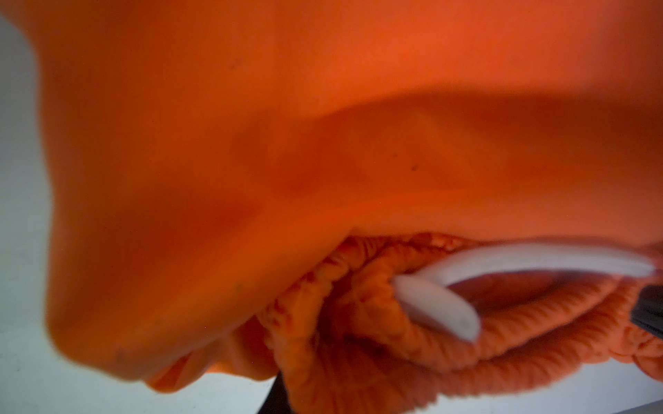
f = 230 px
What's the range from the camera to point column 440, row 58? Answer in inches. 2.4 in.
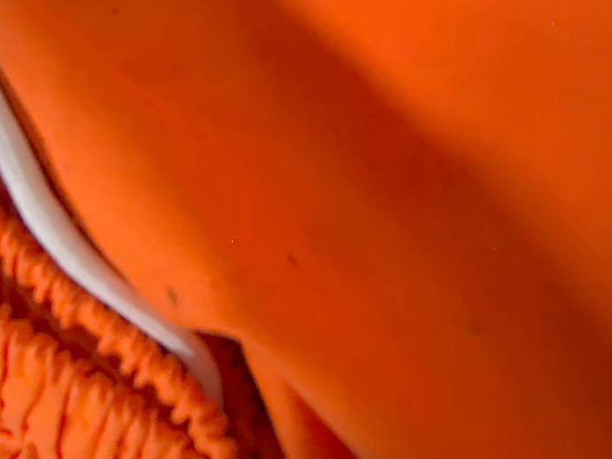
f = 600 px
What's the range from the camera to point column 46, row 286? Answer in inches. 3.3 in.
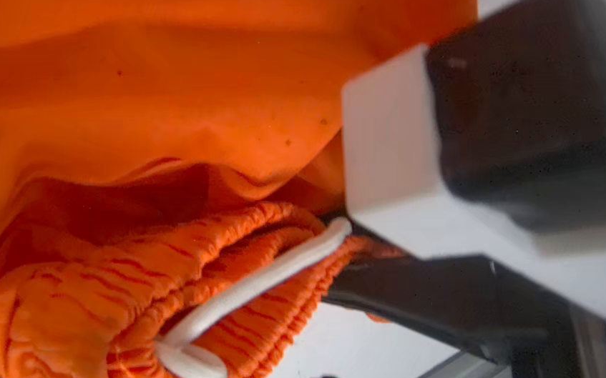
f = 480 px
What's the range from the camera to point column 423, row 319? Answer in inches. 7.3 in.
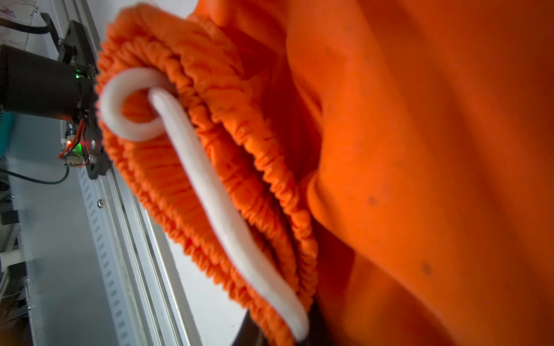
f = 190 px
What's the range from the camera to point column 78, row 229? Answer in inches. 11.0 in.
